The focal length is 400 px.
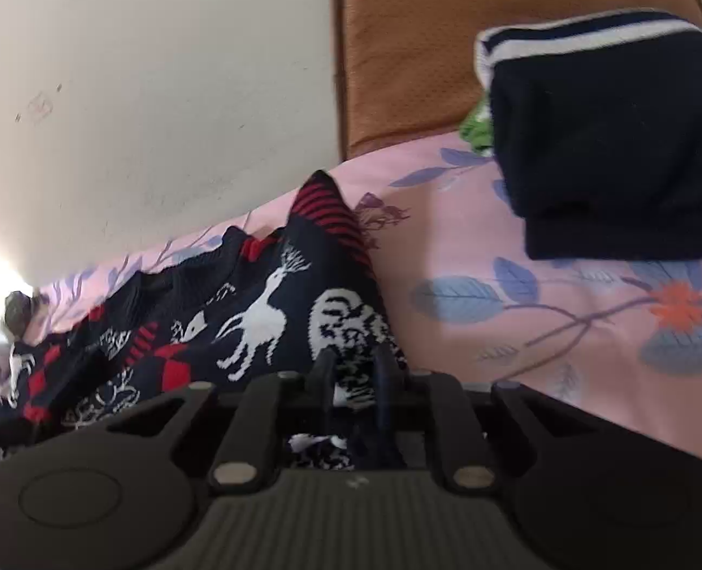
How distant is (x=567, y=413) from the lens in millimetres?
71

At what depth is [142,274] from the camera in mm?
327

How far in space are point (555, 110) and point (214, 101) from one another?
262mm

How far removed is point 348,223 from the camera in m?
0.200

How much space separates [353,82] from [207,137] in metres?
0.134

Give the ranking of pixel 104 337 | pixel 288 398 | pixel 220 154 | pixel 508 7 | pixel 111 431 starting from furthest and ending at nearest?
pixel 220 154 > pixel 104 337 > pixel 508 7 > pixel 288 398 > pixel 111 431

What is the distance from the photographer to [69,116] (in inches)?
11.29

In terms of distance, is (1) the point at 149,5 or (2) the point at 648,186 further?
(1) the point at 149,5

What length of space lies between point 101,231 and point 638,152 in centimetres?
45.6

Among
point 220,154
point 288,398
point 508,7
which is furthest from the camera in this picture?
point 220,154

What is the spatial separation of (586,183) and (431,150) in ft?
0.545

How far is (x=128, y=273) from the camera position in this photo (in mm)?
358

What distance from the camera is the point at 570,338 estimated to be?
0.134 metres

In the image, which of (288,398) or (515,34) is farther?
(515,34)

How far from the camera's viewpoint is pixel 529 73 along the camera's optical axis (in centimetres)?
16.5

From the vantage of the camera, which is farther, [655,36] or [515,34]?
[515,34]

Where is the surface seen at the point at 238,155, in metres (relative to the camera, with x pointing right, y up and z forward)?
(-0.098, 0.111, 0.325)

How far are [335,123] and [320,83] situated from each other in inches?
1.39

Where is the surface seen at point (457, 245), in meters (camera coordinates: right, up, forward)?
(0.053, 0.019, 0.193)

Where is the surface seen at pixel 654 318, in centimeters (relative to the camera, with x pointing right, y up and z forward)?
(11.5, -1.5, 12.0)

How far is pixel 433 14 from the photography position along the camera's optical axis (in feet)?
0.759

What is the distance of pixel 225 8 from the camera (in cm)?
24.0

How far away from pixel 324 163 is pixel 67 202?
0.286 m
